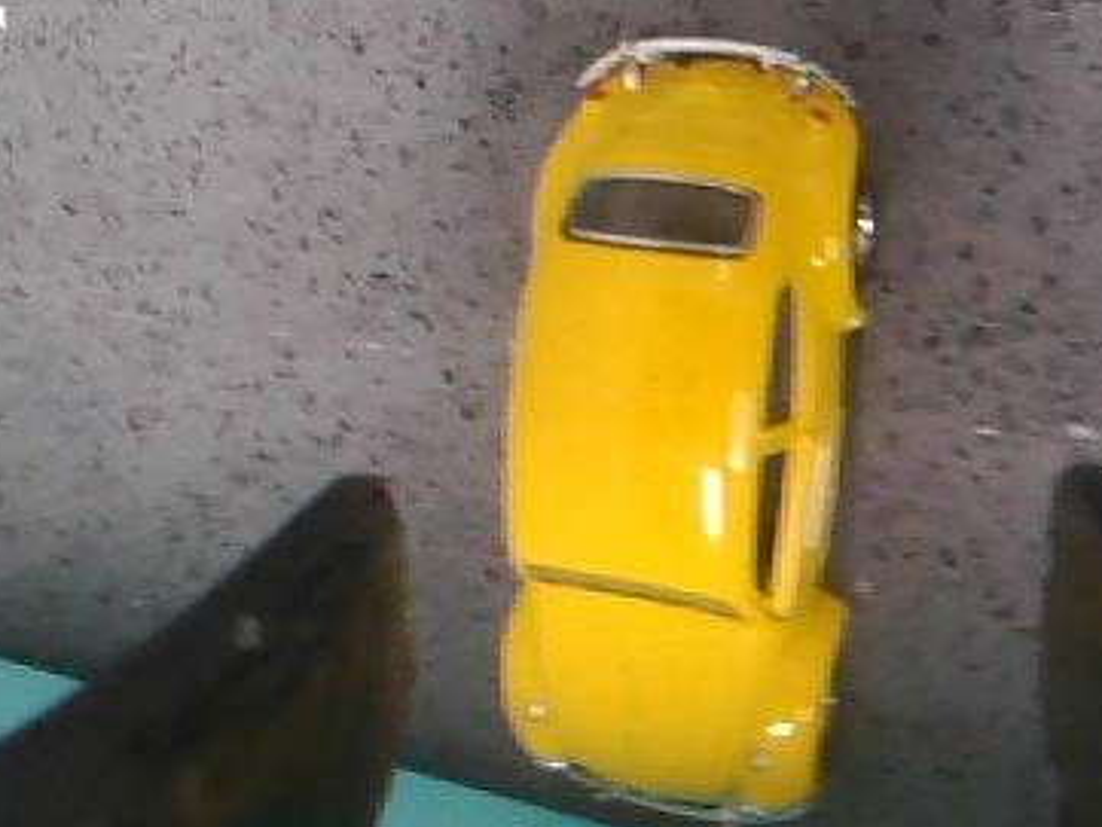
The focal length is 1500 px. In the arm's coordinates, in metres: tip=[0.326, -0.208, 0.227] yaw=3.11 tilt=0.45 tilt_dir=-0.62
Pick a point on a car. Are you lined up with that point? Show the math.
Car: at (703, 227)
Where the gripper would land: (971, 391)
Error right in the image ≈ -0.029 m
Error up in the image ≈ 0.025 m
Image right, in the arm's axes = (cos(yaw), sin(yaw)) = (cos(3.11), sin(3.11)) = (-1.000, 0.032)
Image up, in the arm's axes = (-sin(yaw), cos(yaw)) = (-0.032, -1.000)
Move = error right × image right + error up × image up = -0.029 × (-1.000, 0.032) + 0.025 × (-0.032, -1.000) = (0.028, -0.026) m
Goal = tip + move = (0.326, -0.208) + (0.028, -0.026) = (0.354, -0.234) m
Length of the move = √(0.028² + (-0.026)²) = 0.038 m
Lined up (within 0.02 m)? 0.038 ≥ 0.02, so no
